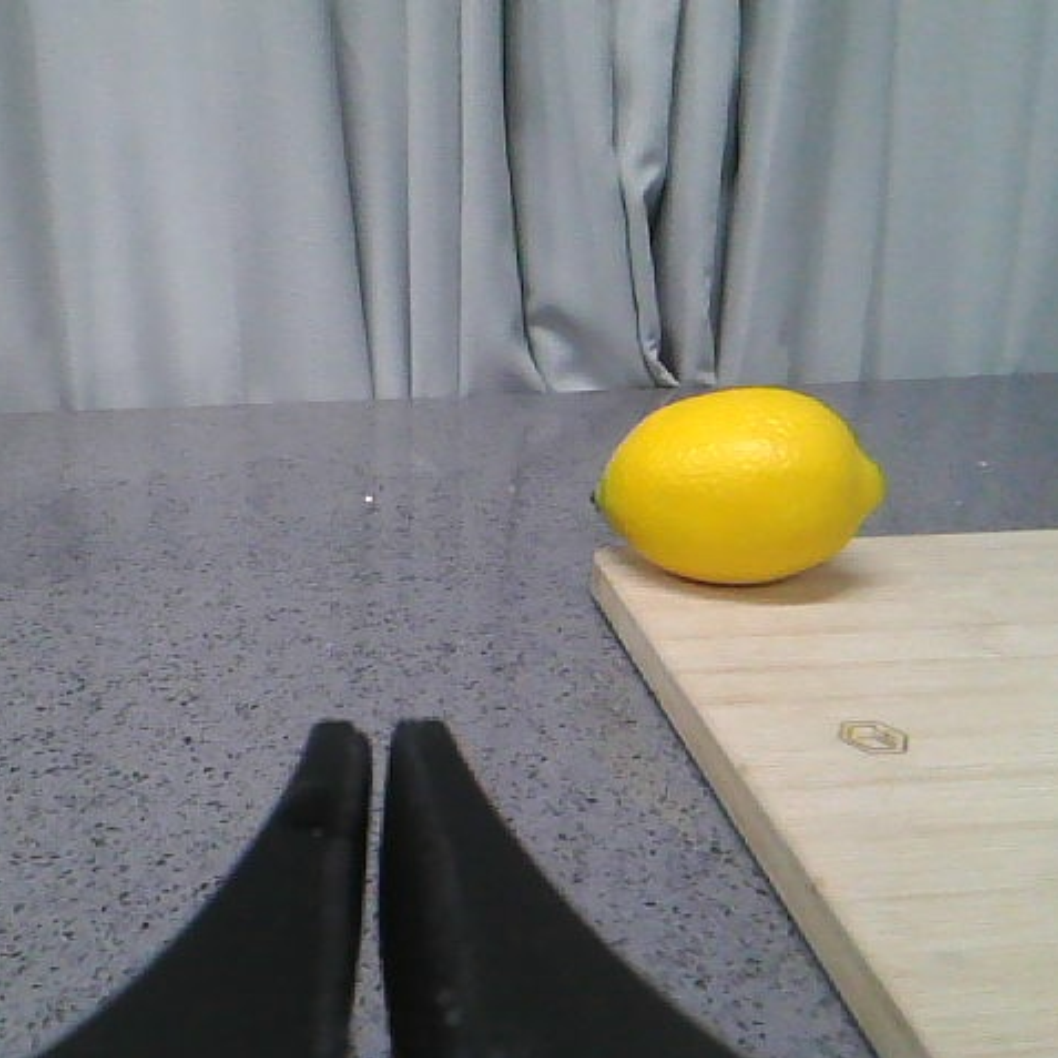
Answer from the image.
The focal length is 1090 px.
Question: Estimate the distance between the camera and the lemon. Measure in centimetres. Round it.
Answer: 34cm

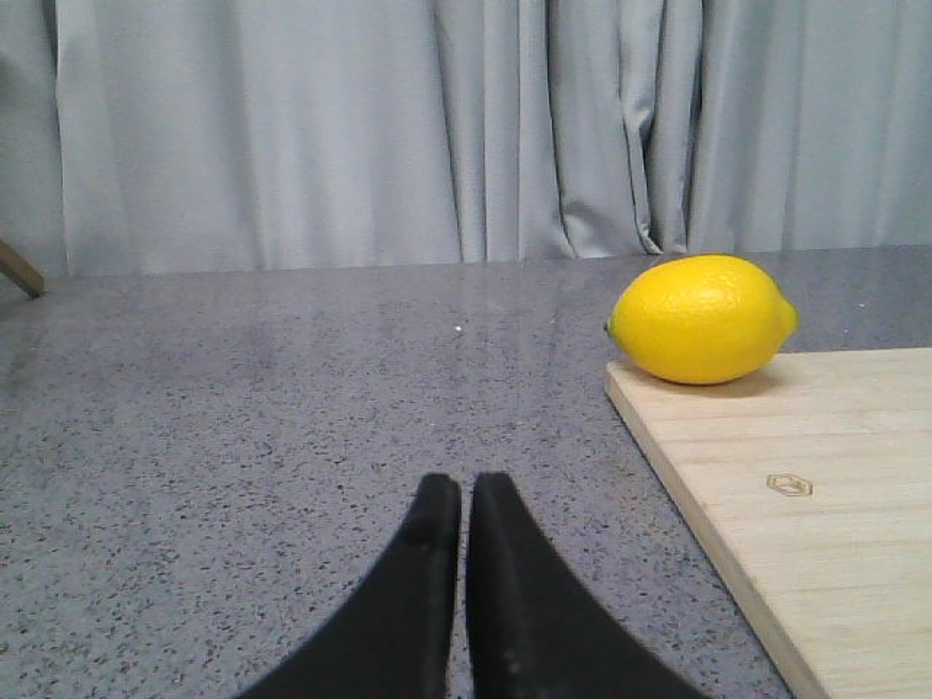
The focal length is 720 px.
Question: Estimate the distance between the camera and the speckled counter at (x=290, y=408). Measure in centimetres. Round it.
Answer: 41cm

